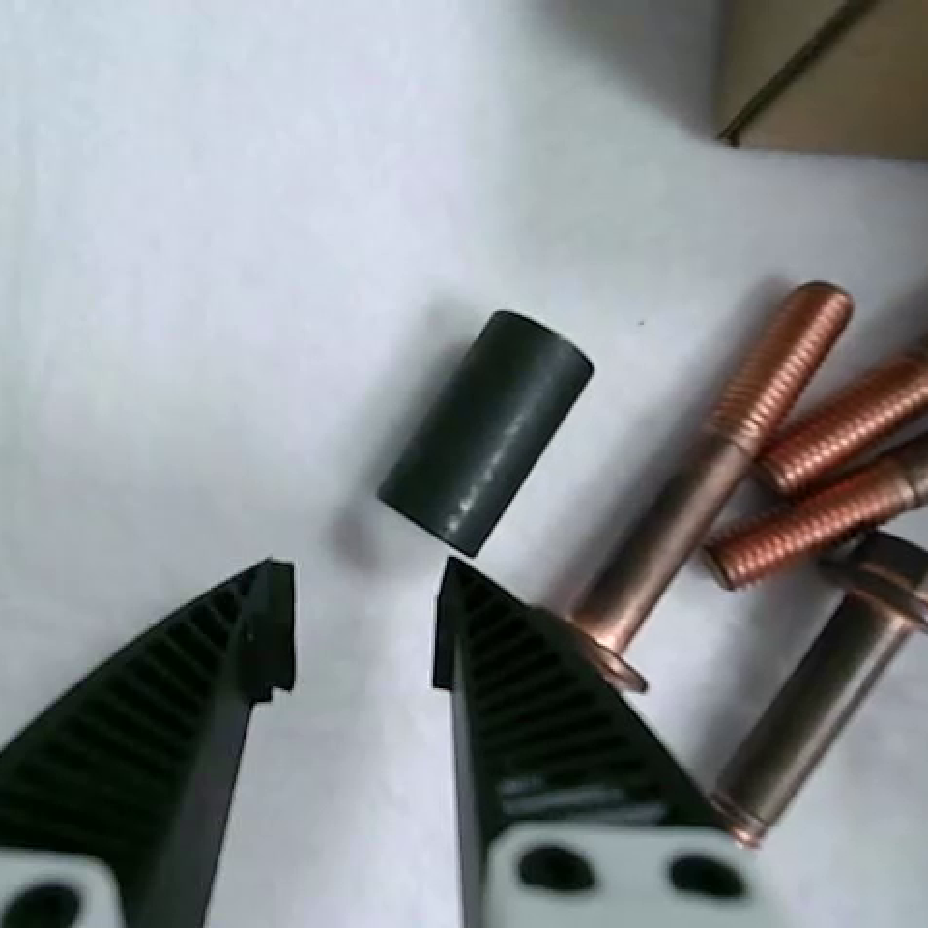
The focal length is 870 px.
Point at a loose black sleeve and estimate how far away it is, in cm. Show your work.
Pixel: (486, 434)
Endpoints: (422, 529), (552, 330)
Size in pixels = √((552 - 422)² + (529 - 330)²) = 238 px
Actual size ≈ 3.5 cm
Depth = focal length × actual size / size in pixels = 870 × 3.5 / 238 = 12.8 cm
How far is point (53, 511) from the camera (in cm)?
14.9
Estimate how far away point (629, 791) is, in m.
0.084
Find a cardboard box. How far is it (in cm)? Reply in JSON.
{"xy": [838, 80], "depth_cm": 11.7}
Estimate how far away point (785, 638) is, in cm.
14.1
